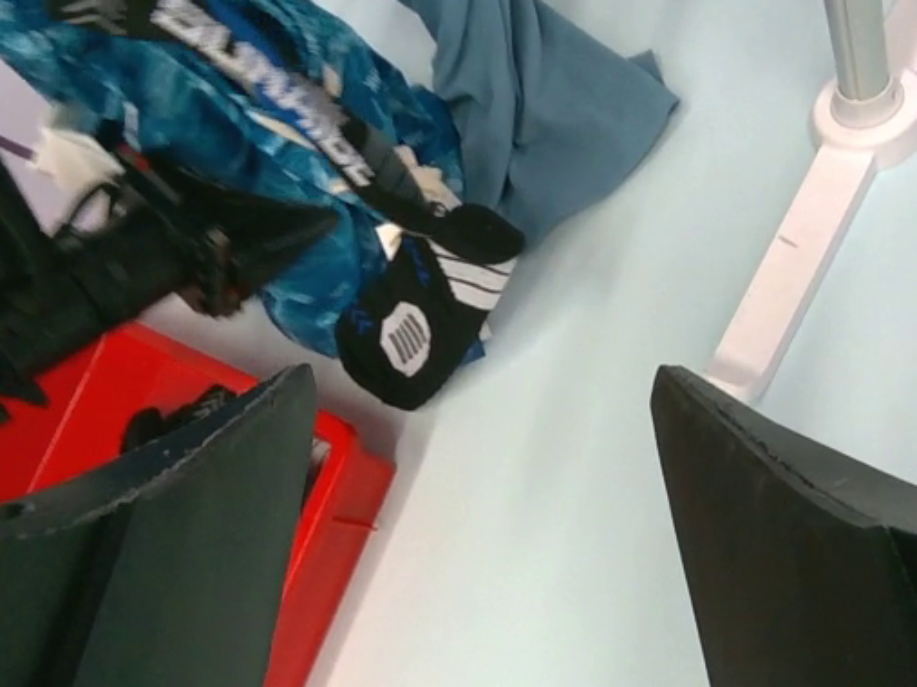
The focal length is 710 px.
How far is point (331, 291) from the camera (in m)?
0.46
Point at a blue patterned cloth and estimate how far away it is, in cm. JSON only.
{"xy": [190, 112], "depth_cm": 39.6}
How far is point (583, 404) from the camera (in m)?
0.47
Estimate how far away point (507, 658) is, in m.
0.43
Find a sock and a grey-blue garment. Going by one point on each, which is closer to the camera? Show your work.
Sock: pixel (407, 333), depth ≈ 45.5 cm
Grey-blue garment: pixel (556, 116), depth ≈ 53.0 cm
Depths: 45.5 < 53.0
Answer: sock
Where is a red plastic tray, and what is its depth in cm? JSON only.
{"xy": [138, 369], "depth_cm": 66.3}
